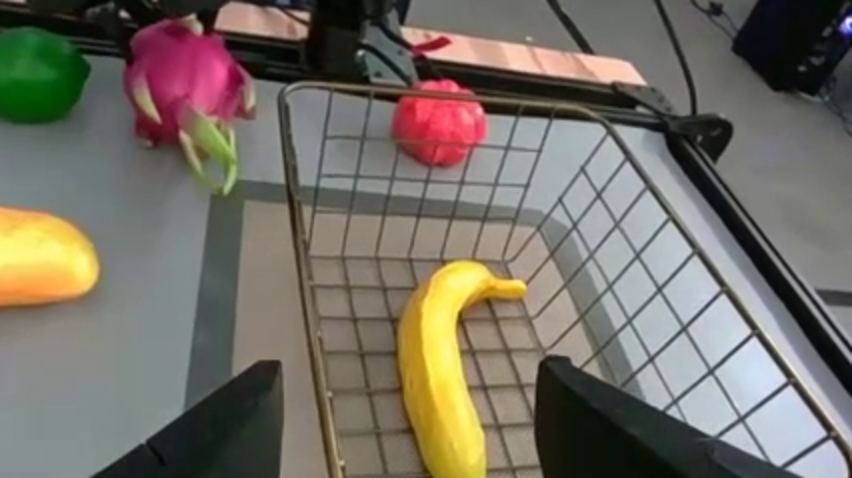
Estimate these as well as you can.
The basket at <643, 335> left of the gripper? Answer in JSON. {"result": false}
The banana at <461, 285> left of the gripper? Answer in JSON. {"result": false}
What is the forward (approach-axis) distance from the jaw tips to the banana at <461, 285> (cm)? Answer in JSON. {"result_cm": 30.2}
